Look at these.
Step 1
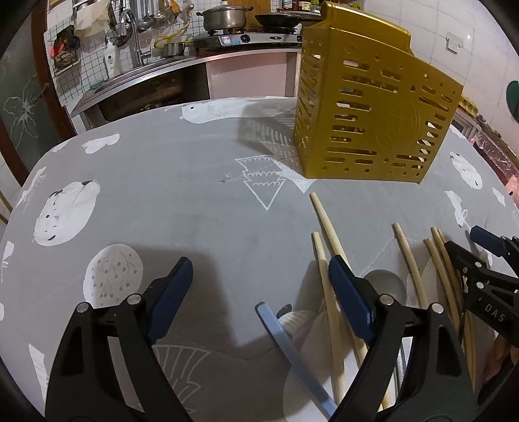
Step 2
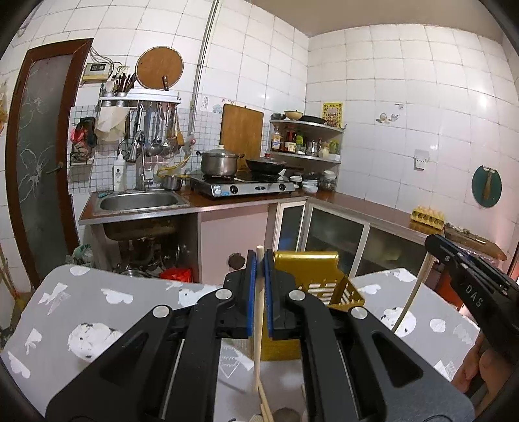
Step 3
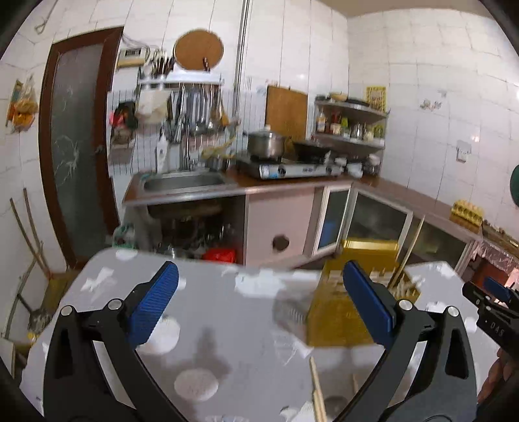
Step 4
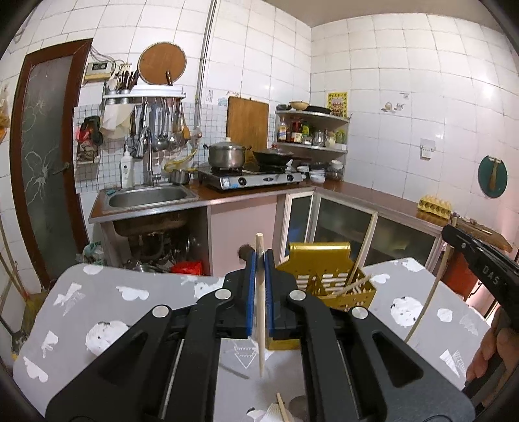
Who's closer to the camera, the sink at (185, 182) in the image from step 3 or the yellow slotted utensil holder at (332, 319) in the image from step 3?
The yellow slotted utensil holder
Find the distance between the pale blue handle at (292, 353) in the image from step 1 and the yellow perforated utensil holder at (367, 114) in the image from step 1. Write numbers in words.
Seventeen centimetres
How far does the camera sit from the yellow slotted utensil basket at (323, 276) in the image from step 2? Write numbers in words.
Thirty centimetres
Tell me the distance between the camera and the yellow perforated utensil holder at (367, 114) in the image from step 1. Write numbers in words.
Thirteen centimetres
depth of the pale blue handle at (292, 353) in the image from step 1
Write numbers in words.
Nine centimetres
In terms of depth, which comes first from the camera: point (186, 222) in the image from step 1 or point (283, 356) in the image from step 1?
Point (283, 356) in the image from step 1
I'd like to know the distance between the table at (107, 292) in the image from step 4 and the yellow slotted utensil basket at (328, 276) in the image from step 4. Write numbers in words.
Forty-five centimetres
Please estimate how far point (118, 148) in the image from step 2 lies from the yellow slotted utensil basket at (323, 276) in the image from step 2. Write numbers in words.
One hundred forty-two centimetres
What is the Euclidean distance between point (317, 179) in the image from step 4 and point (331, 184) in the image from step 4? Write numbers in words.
Thirteen centimetres
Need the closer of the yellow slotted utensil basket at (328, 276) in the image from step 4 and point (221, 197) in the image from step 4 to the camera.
The yellow slotted utensil basket at (328, 276) in the image from step 4
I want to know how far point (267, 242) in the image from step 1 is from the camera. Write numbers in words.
Fourteen centimetres
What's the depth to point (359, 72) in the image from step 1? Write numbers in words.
Ten centimetres
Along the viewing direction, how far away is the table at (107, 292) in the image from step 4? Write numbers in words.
Thirty-one centimetres
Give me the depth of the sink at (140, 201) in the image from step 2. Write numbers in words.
One hundred two centimetres
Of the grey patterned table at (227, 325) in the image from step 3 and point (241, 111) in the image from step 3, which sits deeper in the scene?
Point (241, 111) in the image from step 3
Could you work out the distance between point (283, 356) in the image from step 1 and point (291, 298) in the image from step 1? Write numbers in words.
Four centimetres
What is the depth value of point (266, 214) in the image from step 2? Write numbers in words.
One hundred forty-two centimetres
